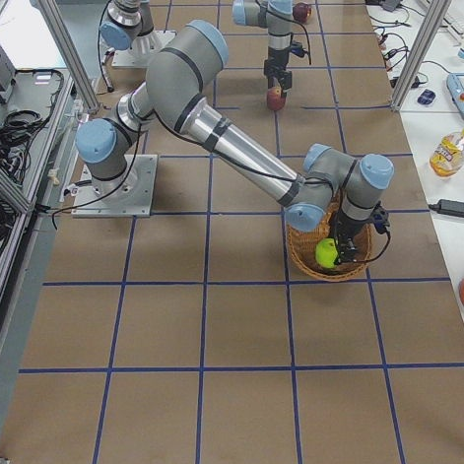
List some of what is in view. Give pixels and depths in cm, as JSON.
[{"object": "aluminium frame post", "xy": [433, 22], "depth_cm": 110.6}, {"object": "black computer mouse", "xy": [428, 97], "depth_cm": 153.3}, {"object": "orange juice bottle", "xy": [452, 154], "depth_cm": 126.2}, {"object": "black power adapter", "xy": [452, 208], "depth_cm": 125.6}]
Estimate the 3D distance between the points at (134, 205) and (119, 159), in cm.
16.4
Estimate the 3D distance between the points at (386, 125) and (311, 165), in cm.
69.8
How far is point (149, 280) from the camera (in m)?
1.070
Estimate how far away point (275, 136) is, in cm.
134.4
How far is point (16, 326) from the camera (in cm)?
182.3
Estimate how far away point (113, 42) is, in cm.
137.0
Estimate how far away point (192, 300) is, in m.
1.039
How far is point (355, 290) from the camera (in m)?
1.052
